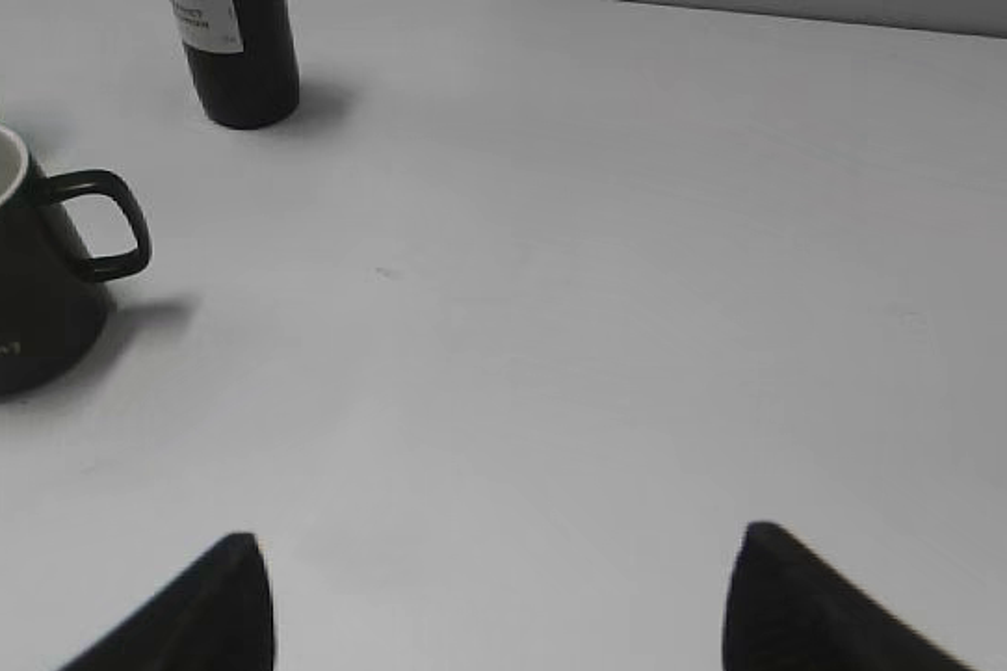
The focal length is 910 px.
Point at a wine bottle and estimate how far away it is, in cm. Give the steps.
Location: (240, 51)
Edge pixels: (191, 68), (293, 50)
Span in pixels = √((293 − 191)² + (68 − 50)²) = 104 px
Physical span ≈ 5.6 cm
Depth = focal length × physical span / span in pixels = 910 × 5.6 / 104 = 49.0 cm
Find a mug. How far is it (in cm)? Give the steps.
Location: (13, 302)
Edge pixels: (33, 158), (33, 385)
Span in pixels = 385 − 158 = 227 px
Physical span ≈ 9.4 cm
Depth = focal length × physical span / span in pixels = 910 × 9.4 / 227 = 37.7 cm
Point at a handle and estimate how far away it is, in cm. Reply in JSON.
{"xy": [54, 190], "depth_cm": 37.4}
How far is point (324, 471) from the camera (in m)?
0.375
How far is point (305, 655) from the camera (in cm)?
32.6
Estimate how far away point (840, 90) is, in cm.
55.6
